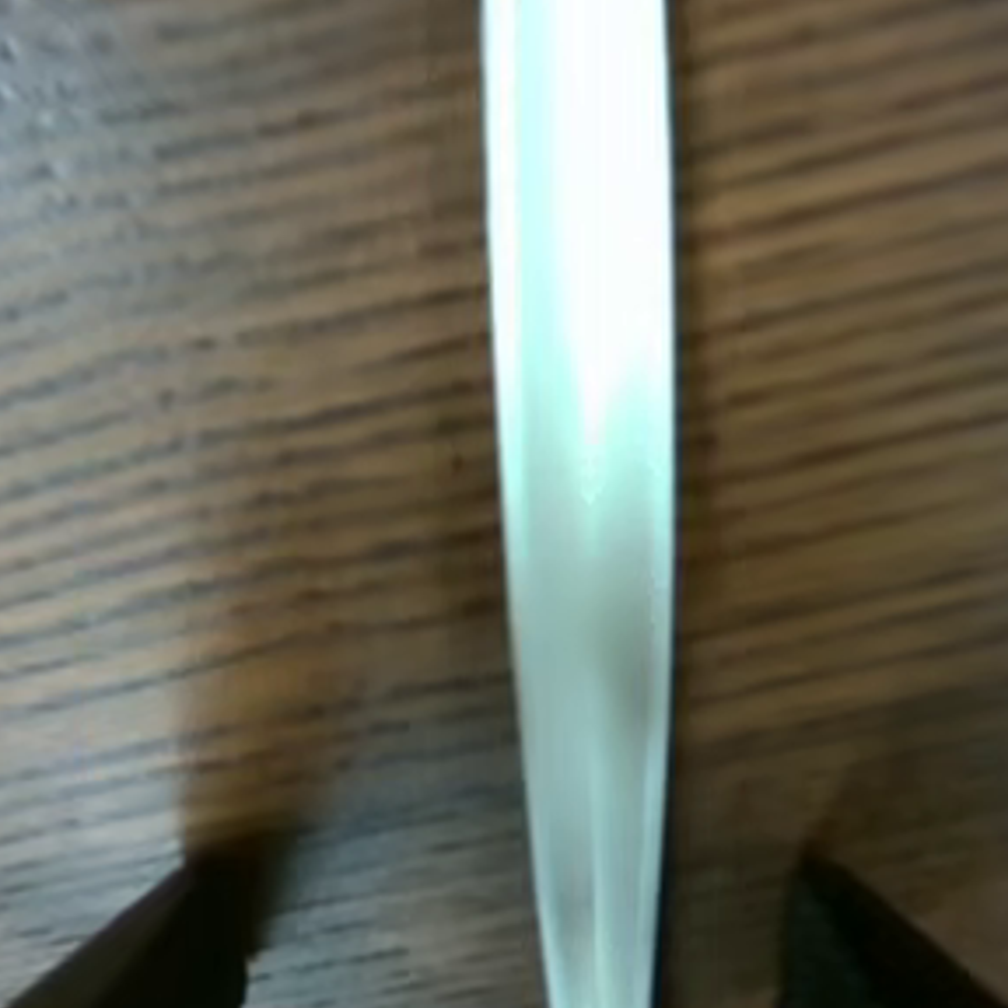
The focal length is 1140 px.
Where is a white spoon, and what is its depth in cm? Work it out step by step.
Position in the image: (610, 670)
Endpoints: (505, 516), (669, 511)
Size in the image = √((669 - 505)² + (516 - 511)²) = 164 px
True size ≈ 1.1 cm
Distance from the camera = focal length × true size / size in the image = 1140 × 1.1 / 164 = 7.6 cm
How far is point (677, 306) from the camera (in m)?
0.073
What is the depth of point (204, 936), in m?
0.085
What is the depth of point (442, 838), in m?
0.093
